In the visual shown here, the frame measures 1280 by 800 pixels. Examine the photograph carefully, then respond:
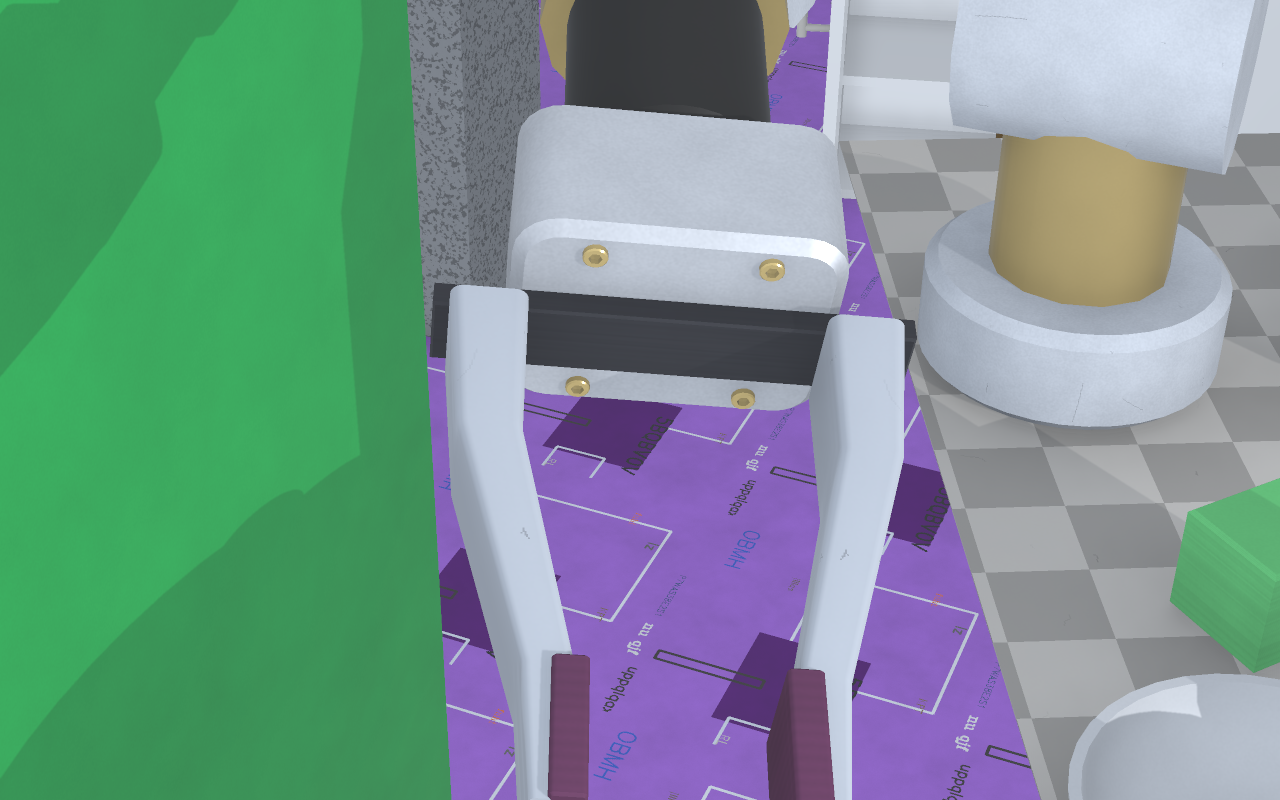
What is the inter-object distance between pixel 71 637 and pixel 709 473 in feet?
4.997

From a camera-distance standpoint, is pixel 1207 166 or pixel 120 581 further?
pixel 120 581

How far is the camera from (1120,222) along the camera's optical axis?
24.33 inches

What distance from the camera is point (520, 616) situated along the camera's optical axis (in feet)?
1.120

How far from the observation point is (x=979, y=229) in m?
0.674

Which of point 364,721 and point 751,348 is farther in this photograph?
point 364,721

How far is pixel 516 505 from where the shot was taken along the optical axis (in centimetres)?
35.6

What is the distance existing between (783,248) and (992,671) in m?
1.560

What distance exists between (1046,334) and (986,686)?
4.273ft

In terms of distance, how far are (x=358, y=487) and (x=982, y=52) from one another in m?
0.331

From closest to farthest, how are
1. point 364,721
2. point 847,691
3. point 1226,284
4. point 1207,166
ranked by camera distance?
point 847,691, point 1207,166, point 1226,284, point 364,721

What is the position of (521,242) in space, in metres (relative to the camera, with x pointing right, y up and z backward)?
(-0.023, 0.030, -0.391)

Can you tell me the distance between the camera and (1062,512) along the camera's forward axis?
0.606 m

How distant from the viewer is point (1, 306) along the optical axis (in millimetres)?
572

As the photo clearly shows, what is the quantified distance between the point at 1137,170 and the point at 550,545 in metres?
1.469

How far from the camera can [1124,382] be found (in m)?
0.627

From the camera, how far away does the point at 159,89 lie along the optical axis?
2.031 feet

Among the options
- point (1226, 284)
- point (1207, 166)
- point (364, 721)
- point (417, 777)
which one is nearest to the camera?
point (1207, 166)

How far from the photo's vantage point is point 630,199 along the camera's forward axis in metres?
0.393

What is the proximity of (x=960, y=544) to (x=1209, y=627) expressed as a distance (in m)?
1.506

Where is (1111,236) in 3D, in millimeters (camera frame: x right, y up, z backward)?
(142, 49, -620)

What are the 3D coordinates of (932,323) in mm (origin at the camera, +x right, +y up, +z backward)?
(93, 24, -656)
